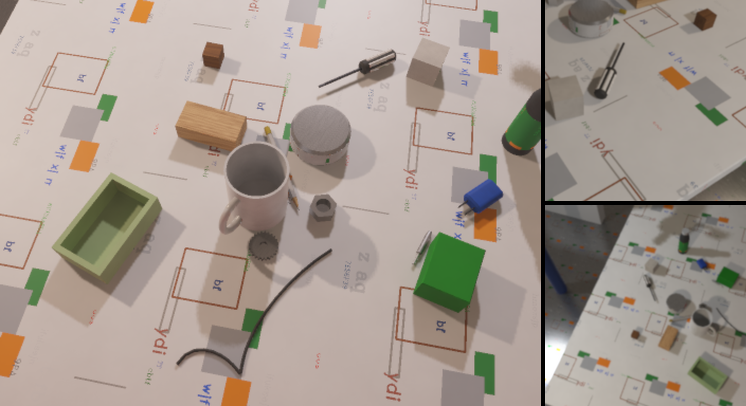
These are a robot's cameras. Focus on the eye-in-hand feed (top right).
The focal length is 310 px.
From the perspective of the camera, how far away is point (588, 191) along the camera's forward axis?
1.241 ft

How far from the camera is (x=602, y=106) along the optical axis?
47.5cm

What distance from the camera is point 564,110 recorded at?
0.433 metres

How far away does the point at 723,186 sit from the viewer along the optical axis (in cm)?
131.0

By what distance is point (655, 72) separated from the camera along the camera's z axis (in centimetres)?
53.9

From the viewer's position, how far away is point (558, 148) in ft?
1.355
